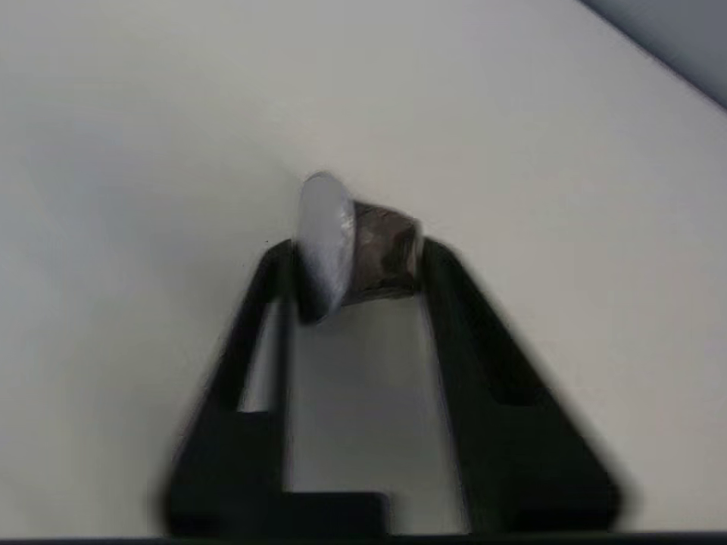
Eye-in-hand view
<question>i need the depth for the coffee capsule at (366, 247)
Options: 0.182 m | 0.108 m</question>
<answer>0.108 m</answer>
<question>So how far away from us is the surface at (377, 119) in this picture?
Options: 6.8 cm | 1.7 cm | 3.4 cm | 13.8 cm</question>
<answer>13.8 cm</answer>
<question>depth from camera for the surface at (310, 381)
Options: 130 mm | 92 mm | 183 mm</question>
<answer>130 mm</answer>
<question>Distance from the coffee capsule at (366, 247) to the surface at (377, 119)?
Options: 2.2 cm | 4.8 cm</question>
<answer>4.8 cm</answer>
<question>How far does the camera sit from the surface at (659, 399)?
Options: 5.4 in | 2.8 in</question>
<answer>5.4 in</answer>
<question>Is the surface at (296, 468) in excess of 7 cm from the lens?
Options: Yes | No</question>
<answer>Yes</answer>
